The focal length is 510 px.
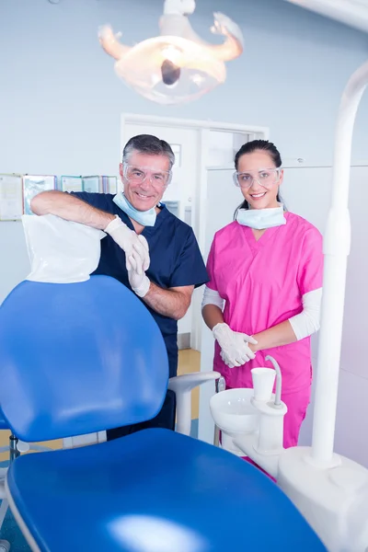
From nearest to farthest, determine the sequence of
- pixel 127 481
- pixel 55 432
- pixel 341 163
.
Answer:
pixel 341 163 < pixel 127 481 < pixel 55 432

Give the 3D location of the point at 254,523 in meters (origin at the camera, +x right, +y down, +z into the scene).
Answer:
(0.10, 0.34, 0.70)

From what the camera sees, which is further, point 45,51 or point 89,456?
point 45,51

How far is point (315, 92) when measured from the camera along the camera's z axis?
403cm

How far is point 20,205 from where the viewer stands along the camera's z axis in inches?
118

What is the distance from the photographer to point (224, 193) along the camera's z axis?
2.03m

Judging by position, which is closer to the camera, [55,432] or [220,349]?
[55,432]

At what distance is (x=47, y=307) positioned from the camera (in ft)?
3.50

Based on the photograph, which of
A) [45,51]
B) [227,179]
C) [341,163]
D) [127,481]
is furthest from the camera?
[45,51]

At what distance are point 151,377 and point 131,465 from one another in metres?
0.23

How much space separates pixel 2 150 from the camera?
2.90 meters

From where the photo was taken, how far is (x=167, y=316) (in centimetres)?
137

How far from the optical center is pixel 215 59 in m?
0.62

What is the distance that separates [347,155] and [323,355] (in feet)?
0.87

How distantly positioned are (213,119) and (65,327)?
9.21ft

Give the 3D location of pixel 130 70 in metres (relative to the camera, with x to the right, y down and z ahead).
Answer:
(-0.07, -0.26, 0.65)

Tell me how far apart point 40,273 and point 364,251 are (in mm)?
1054

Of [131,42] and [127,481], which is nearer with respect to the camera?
[131,42]

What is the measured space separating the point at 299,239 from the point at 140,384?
0.58 m

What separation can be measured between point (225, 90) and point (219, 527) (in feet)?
10.9

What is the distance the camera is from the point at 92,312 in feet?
3.68

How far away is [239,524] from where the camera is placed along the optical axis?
0.70 m

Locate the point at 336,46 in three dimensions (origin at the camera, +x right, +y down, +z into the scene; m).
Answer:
(1.23, -1.86, 4.12)
